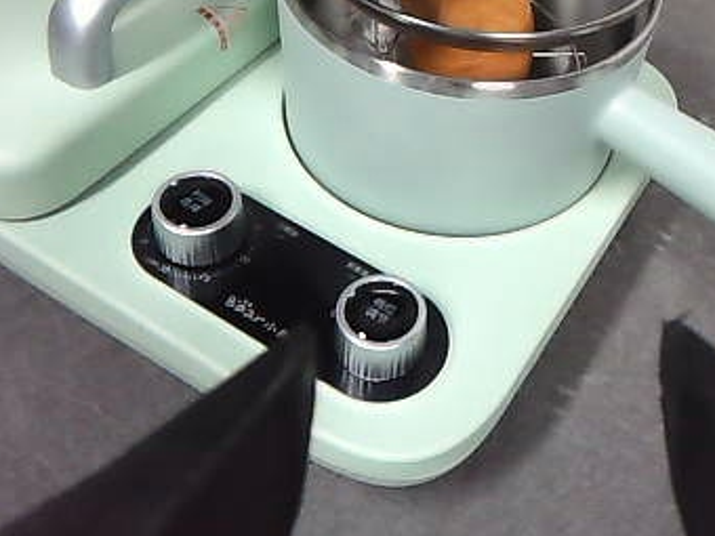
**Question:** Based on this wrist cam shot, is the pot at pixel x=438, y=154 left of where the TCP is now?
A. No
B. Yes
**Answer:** B.

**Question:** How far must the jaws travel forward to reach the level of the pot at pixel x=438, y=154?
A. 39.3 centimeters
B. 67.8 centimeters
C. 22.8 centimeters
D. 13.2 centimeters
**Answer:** C.

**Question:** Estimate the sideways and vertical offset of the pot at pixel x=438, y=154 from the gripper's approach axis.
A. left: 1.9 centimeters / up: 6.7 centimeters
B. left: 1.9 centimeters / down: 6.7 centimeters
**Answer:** B.

